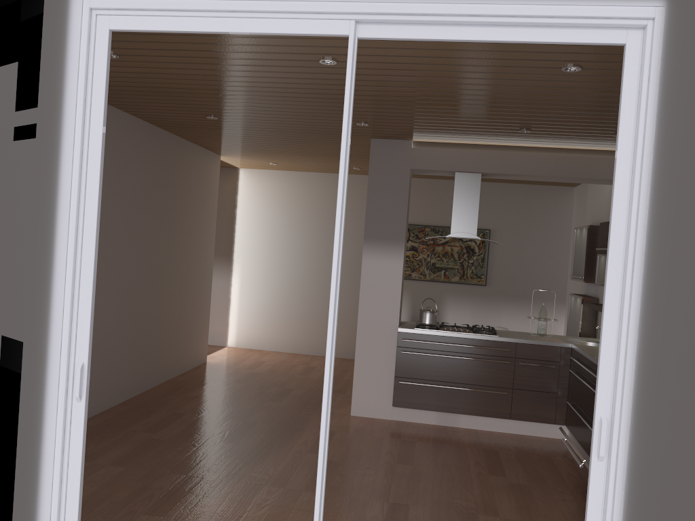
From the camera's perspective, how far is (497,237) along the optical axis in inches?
336

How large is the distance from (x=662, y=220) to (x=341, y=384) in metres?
5.33

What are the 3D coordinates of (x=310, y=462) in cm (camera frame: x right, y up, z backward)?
(-28, -152, -453)

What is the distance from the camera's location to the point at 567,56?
3104mm

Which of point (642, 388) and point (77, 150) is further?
point (77, 150)

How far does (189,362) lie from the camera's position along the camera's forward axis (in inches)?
287

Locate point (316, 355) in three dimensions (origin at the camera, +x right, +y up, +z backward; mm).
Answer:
(-456, -1409, -8894)

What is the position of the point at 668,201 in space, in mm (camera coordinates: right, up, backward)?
(1176, 215, -2202)

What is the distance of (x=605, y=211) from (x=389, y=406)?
2991 mm

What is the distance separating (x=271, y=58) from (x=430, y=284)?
5.63 m

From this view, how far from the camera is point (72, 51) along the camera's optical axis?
8.30ft

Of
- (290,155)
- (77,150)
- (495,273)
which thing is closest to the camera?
(77,150)

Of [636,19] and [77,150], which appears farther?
[77,150]

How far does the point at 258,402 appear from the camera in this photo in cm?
609

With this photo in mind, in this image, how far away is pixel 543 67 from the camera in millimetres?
3305

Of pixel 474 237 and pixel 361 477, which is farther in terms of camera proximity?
pixel 474 237

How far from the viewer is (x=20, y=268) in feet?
8.45

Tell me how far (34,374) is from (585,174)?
188 inches

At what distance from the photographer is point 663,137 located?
2.20m

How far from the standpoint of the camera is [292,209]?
29.3 ft

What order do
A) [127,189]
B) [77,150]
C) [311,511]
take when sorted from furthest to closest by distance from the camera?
[127,189]
[311,511]
[77,150]

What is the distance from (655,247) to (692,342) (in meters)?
0.37

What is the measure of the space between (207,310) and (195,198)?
5.00ft
